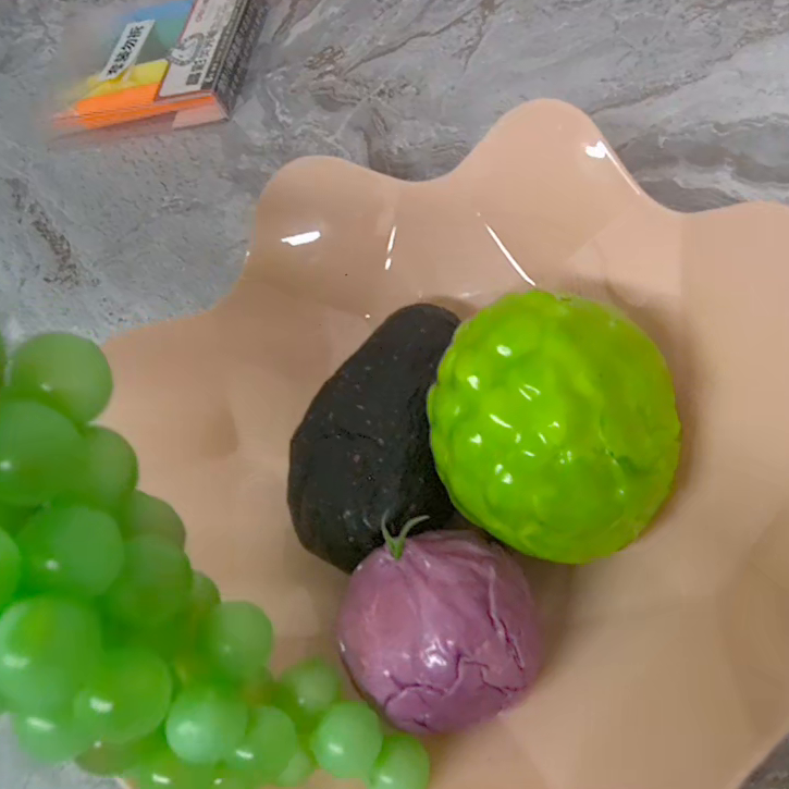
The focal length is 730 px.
the bumpy lime-green ball seen at 552,407 est. width:
7.1 cm.
width across the purple ball seen at 435,615:
5.4 cm.
closer to camera (the purple ball seen at 435,615 vs the avocado):
The purple ball.
distance camera to the bumpy lime-green ball seen at 552,407:
19.1 cm.
